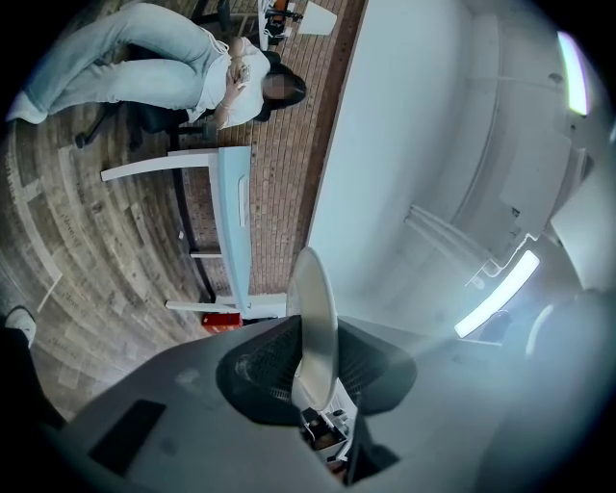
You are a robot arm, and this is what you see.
- i need the depth for the plate @ 313,327
- 10 centimeters
- Tell me the distance from the camera to the surface at 365,217.
- 163 centimeters
- Which has more distance from the camera: the surface at 268,297 or the surface at 372,241?
- the surface at 268,297
